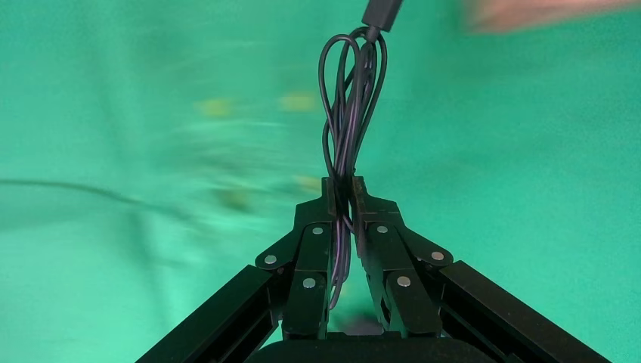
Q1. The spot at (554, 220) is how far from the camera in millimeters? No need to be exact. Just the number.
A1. 295

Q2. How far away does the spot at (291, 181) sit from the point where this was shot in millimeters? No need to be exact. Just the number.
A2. 242

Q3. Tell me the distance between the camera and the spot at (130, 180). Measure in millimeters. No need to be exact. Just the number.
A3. 220

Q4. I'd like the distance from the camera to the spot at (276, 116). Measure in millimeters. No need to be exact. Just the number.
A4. 233

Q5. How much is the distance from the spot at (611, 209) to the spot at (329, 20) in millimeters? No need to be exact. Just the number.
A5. 307

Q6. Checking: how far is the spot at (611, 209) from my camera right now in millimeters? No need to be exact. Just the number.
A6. 304

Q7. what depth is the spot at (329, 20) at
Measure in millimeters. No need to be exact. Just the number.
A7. 230

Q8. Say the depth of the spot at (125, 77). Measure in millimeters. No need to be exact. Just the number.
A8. 209

